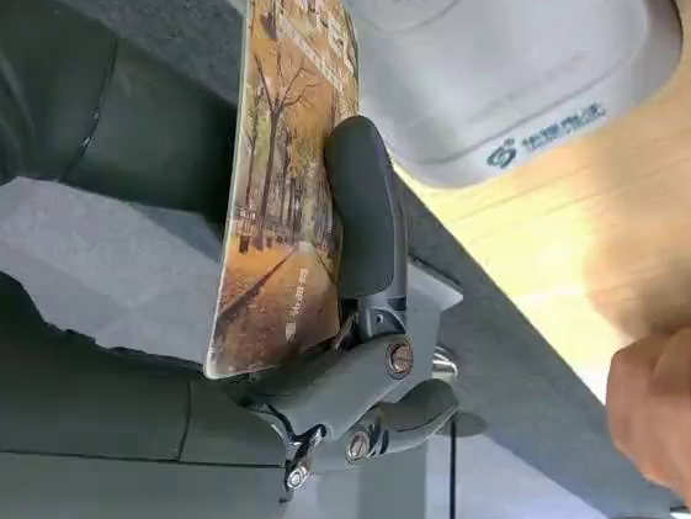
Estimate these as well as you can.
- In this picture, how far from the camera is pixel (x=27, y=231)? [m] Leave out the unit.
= 1.57
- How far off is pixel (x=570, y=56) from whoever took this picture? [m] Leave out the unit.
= 0.15
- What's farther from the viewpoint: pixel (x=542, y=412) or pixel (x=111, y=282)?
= pixel (x=542, y=412)
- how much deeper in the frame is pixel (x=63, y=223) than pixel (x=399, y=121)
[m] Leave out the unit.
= 1.36
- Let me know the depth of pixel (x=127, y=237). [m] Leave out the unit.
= 1.55
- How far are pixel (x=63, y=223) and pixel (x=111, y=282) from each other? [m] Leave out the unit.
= 0.29
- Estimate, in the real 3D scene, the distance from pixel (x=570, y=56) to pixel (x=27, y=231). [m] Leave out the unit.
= 1.75
